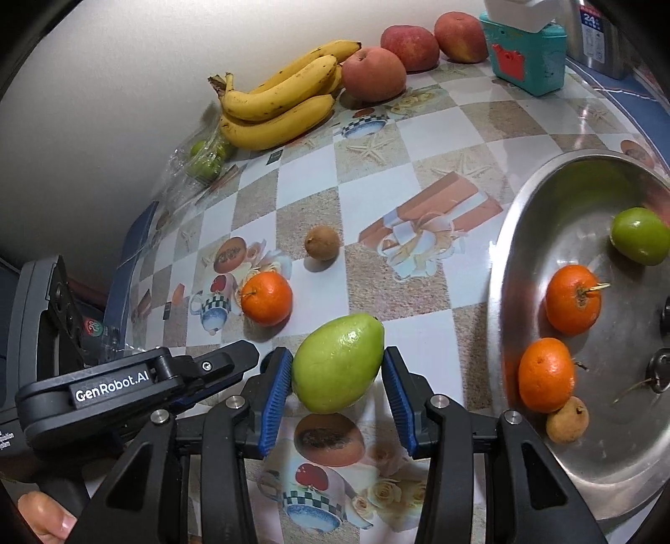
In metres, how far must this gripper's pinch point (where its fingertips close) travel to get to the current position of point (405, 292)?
0.062

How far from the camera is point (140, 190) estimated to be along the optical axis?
47.9cm

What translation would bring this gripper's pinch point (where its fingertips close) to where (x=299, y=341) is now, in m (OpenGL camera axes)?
(-0.026, -0.003, -0.054)

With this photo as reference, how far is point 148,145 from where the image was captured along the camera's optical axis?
376mm

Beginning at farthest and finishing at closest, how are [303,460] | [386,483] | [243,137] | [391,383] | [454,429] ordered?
[243,137], [303,460], [386,483], [391,383], [454,429]

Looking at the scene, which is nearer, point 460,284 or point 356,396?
point 356,396

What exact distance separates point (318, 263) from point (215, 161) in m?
0.265

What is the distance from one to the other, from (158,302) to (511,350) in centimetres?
40.2

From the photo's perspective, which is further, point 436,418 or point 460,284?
point 460,284

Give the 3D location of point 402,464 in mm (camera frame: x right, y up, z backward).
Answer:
(41, -105, -123)

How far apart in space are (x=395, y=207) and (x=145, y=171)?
588mm

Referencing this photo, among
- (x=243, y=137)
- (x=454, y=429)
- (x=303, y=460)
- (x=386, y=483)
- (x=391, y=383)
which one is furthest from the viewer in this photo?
(x=243, y=137)

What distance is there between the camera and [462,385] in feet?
0.406

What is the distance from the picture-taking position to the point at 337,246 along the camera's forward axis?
18.0 centimetres

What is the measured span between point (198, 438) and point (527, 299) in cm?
16.3

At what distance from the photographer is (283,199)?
0.238 metres

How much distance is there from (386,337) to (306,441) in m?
0.092

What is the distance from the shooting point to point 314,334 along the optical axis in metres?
0.117

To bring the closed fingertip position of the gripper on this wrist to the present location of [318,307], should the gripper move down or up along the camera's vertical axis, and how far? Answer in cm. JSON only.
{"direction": "up", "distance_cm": 2.3}

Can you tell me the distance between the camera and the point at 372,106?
23.2 cm

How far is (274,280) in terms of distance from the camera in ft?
0.582

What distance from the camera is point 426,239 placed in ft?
0.528

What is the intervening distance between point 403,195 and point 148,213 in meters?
0.619

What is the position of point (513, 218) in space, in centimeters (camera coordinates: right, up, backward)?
(9.3, 3.6, -10.6)

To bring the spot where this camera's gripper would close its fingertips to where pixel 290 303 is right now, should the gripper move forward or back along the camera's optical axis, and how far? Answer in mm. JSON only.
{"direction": "forward", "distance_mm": 56}

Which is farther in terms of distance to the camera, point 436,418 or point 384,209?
point 384,209

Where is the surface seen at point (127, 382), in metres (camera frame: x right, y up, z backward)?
(-0.073, -0.033, -0.065)
